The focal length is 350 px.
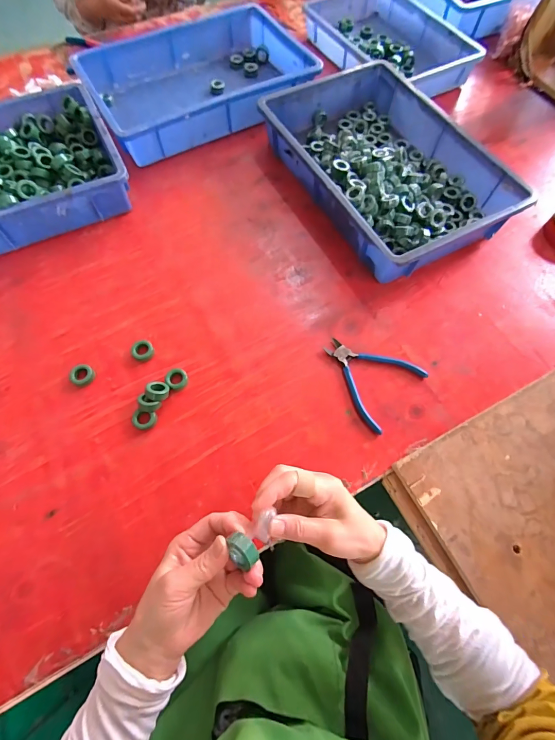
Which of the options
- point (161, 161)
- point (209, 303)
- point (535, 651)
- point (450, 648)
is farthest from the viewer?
point (161, 161)

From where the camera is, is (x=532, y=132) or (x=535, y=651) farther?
(x=532, y=132)

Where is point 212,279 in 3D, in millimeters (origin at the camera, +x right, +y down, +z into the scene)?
(-109, -152, 579)

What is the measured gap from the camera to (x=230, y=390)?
499 mm

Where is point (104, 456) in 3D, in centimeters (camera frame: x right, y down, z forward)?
(-23.0, 11.5, 46.1)

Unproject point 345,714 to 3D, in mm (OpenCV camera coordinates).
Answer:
(73, 369, 372)

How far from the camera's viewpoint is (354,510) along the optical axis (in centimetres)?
33.1

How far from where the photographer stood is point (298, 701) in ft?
1.224

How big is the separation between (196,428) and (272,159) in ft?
1.813

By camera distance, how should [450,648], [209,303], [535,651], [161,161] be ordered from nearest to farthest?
[450,648] < [535,651] < [209,303] < [161,161]

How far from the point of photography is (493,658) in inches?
12.31

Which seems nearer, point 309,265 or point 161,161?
point 309,265

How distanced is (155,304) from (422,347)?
42.6cm

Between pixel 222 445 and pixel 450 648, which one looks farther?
pixel 222 445

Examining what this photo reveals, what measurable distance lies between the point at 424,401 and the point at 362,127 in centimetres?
57.5

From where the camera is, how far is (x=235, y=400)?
19.43 inches

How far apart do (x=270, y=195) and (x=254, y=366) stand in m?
0.353

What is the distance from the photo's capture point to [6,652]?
1.241 feet

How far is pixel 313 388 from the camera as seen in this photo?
504mm

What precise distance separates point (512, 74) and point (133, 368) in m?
1.077

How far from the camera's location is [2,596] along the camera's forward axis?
1.300 ft

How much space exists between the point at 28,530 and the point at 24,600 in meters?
0.074

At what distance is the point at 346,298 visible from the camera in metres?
0.567
